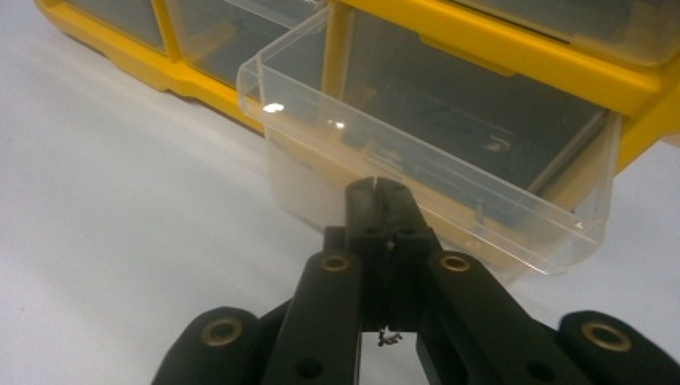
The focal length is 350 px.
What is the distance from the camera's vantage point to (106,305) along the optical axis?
0.168m

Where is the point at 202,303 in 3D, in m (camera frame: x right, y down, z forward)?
(-0.068, 0.056, 0.173)

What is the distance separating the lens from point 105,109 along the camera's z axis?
243mm

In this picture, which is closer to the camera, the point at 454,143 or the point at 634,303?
the point at 454,143

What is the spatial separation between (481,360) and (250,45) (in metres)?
0.192

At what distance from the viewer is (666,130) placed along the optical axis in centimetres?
10.7

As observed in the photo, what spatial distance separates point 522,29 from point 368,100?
0.077 meters

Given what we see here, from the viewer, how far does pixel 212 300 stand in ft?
0.573

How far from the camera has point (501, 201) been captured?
8.7 cm

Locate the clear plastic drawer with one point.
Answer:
(433, 169)

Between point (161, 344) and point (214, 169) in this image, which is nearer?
point (161, 344)

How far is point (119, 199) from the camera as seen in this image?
20.2cm

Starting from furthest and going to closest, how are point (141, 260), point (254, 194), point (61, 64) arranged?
1. point (61, 64)
2. point (254, 194)
3. point (141, 260)

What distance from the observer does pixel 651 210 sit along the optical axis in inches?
9.37

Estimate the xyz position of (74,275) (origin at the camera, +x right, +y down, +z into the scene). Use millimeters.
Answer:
(-134, 42, 174)

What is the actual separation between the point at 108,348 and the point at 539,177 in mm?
208

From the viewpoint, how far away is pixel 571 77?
11.6 cm

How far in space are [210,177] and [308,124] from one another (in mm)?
136
